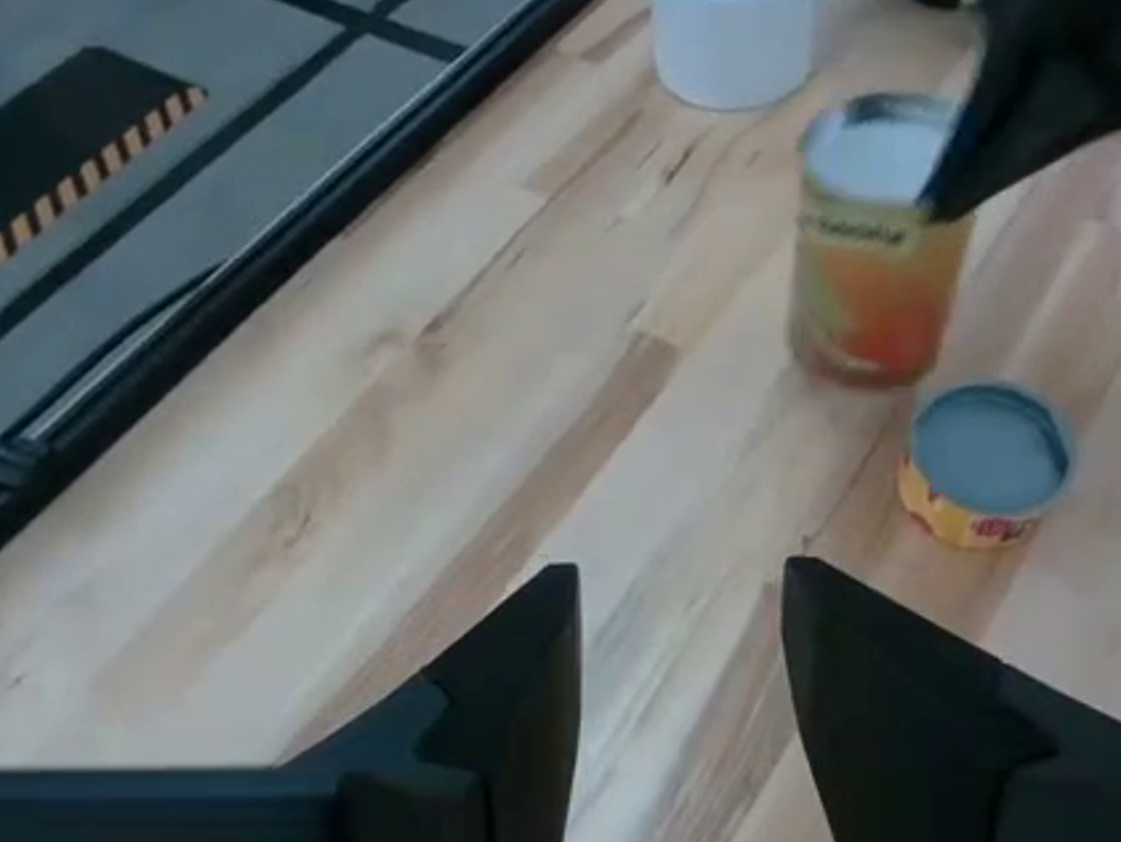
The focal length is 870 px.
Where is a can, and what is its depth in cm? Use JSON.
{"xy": [991, 456], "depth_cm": 35.1}
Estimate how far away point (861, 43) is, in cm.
54.4
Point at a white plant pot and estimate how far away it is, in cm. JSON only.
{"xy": [736, 35], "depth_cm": 48.6}
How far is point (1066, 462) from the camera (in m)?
0.341
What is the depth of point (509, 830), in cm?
6.4
